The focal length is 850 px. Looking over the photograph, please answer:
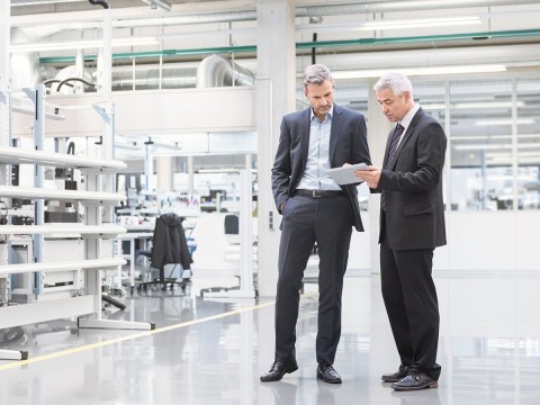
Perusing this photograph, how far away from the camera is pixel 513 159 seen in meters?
13.6

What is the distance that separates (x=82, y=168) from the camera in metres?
5.86

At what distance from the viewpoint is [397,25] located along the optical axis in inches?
363

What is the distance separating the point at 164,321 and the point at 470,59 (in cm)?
663

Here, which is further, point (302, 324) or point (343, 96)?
point (343, 96)

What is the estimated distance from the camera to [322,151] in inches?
149

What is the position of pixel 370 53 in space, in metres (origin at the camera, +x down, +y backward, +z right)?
(-2.08, -11.82, 1.40)

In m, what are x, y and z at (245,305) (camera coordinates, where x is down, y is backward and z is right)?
(0.97, -7.99, -0.23)

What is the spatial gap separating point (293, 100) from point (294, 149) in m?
5.54

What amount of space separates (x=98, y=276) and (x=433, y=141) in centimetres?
319

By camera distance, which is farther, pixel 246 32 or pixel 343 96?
pixel 343 96

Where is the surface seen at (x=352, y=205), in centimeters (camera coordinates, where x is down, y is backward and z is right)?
(1, -373, 36)

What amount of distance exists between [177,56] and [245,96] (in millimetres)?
3881

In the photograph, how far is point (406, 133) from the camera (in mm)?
3641

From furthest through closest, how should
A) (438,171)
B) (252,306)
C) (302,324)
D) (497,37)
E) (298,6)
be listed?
(497,37) > (298,6) > (252,306) > (302,324) > (438,171)

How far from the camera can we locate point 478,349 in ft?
16.1

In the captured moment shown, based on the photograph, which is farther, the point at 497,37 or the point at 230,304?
the point at 497,37

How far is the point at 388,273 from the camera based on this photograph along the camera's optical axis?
12.2 ft

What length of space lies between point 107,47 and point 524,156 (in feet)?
29.8

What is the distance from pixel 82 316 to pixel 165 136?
5675mm

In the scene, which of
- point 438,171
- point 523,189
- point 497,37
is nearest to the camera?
point 438,171

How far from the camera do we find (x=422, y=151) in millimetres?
3542

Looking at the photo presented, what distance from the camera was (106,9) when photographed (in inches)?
259
